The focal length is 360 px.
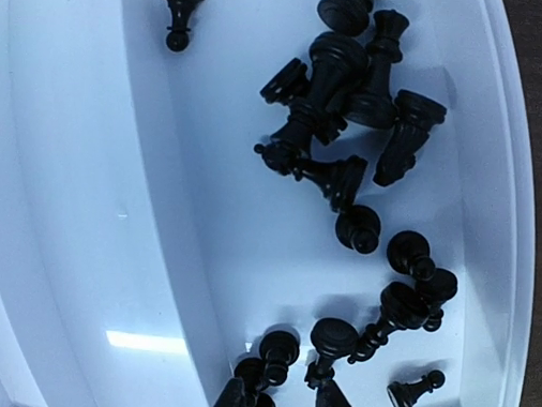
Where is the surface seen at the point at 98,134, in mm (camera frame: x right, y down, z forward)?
(-68, -27, 130)

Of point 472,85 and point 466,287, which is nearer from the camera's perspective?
point 472,85

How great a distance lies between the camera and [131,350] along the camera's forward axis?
5.71 inches

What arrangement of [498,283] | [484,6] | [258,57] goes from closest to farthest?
[484,6], [498,283], [258,57]

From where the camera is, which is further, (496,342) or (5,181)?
(5,181)

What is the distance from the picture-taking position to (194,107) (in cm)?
12.4

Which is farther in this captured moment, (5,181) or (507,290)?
(5,181)

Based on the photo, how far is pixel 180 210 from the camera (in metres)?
0.129

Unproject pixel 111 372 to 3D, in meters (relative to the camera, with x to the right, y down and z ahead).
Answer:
(-0.076, 0.080, 0.149)

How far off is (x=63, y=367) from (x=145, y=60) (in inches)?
5.49

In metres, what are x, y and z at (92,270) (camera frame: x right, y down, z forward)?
(-0.076, 0.028, 0.140)

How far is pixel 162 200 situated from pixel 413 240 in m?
0.089

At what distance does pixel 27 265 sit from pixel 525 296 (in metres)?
0.189

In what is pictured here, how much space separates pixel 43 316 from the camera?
13.5 centimetres

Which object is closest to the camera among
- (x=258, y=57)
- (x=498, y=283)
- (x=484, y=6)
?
(x=484, y=6)

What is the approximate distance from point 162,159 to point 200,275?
0.045 metres

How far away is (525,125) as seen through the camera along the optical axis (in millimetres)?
80

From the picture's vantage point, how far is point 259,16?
0.380 feet

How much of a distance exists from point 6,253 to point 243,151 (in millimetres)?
107

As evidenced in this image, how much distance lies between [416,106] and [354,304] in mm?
74

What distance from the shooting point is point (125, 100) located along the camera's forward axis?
12.6 cm

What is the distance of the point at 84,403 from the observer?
0.145 metres

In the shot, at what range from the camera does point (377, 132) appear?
118 mm
